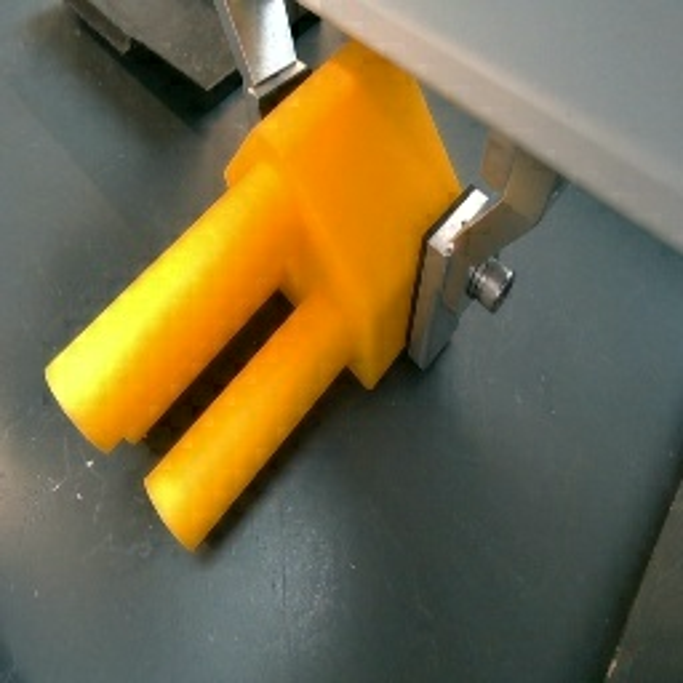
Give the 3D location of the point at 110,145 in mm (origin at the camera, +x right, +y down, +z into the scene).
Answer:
(-100, -66, 184)

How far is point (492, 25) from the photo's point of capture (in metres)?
0.063

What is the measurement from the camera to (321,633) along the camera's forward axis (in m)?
0.108

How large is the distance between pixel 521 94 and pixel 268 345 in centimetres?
7.8

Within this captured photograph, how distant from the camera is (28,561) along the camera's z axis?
11.6cm

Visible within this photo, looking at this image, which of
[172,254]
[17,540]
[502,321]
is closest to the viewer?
[172,254]

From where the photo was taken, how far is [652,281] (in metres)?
0.150

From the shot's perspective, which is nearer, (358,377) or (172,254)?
(172,254)

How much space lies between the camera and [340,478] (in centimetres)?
12.4

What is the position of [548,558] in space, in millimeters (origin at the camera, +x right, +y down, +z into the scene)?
(59, 45, 114)

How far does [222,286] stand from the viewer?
0.098 metres

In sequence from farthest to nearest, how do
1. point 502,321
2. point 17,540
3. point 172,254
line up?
point 502,321, point 17,540, point 172,254

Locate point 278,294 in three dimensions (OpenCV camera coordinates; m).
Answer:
(-0.020, -0.013, 0.150)

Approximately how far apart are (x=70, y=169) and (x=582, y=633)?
22.3cm

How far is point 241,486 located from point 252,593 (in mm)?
22

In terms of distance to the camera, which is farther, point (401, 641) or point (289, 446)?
point (289, 446)

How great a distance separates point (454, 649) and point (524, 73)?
100 mm

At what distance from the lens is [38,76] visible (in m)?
0.205

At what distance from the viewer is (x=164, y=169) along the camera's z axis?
17.7 centimetres

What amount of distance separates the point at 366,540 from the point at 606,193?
0.286 feet

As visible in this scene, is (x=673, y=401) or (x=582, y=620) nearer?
(x=582, y=620)

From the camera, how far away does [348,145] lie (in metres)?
0.101

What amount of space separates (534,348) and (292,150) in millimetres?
96
